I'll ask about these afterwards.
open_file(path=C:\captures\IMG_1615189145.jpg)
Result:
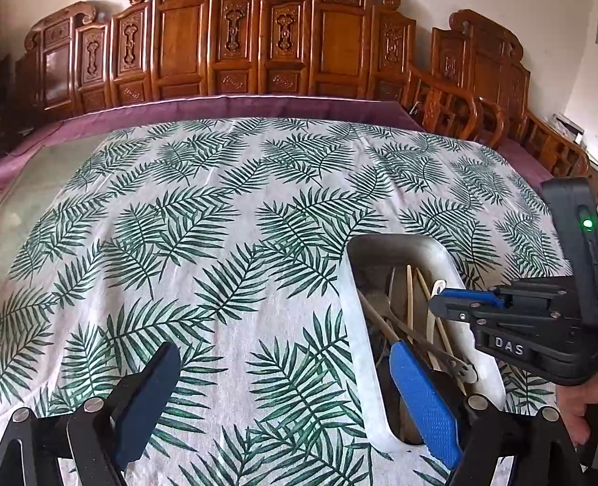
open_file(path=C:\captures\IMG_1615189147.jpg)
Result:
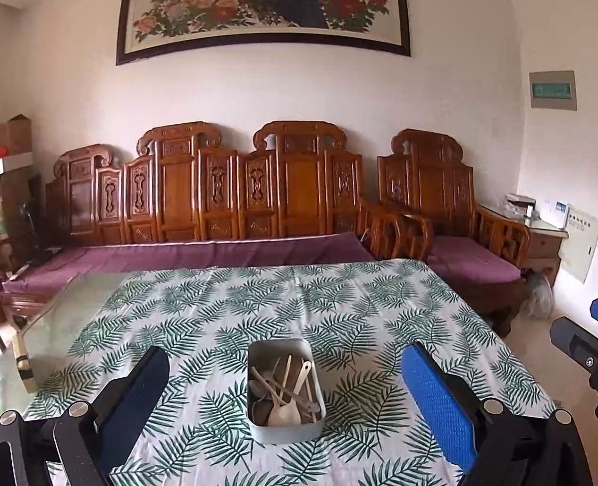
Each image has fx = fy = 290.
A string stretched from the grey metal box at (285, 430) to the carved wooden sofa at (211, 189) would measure 142 centimeters.
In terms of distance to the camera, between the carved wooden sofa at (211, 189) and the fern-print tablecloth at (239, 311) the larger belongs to the carved wooden sofa.
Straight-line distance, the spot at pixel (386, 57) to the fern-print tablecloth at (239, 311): 168 centimeters.
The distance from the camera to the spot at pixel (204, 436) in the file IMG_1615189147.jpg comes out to 38 centimeters.
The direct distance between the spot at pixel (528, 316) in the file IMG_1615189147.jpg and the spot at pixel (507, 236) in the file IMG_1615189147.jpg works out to 63 centimeters.
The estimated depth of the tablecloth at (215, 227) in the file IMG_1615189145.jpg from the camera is 37 centimeters.
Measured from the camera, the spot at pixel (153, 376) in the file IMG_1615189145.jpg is 8 centimeters away.
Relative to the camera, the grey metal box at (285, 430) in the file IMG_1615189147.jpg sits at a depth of 37 centimeters.
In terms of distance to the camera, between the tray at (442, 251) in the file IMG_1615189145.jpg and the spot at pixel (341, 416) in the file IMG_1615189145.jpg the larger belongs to the tray at (442, 251) in the file IMG_1615189145.jpg.
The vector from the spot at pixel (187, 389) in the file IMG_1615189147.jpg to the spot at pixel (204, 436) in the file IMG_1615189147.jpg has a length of 12 centimeters.
